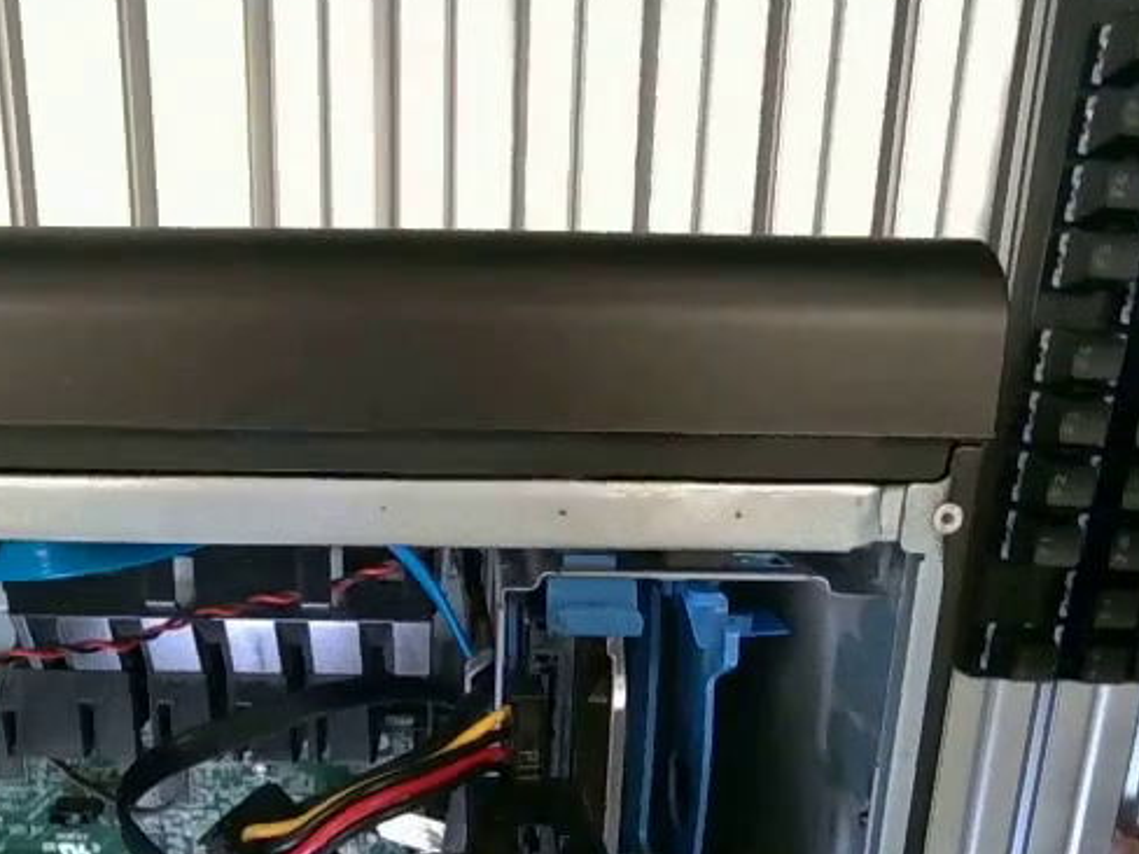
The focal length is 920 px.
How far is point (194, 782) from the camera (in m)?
0.327
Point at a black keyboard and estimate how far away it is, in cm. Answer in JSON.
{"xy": [1093, 549], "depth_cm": 28.8}
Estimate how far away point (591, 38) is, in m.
0.289
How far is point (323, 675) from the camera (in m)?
0.233
